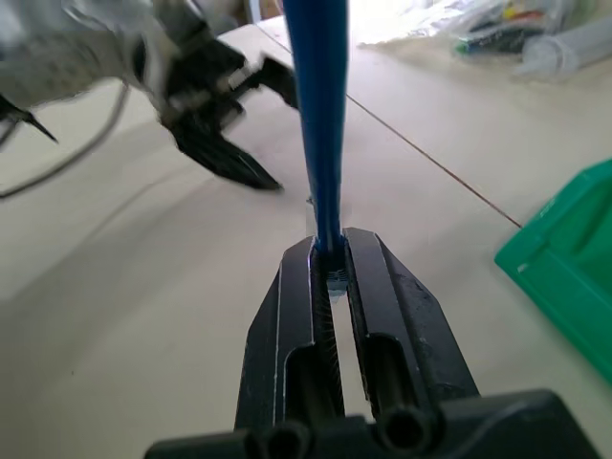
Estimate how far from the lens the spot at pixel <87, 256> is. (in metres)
Roughly 0.310 metres
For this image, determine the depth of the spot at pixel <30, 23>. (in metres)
Roughly 0.226 metres
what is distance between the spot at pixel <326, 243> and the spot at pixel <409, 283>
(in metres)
Roughly 0.020 metres
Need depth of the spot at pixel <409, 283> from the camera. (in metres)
Roughly 0.073 metres
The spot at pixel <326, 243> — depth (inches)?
Roughly 3.2 inches
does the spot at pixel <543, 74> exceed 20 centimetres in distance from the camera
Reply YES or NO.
YES
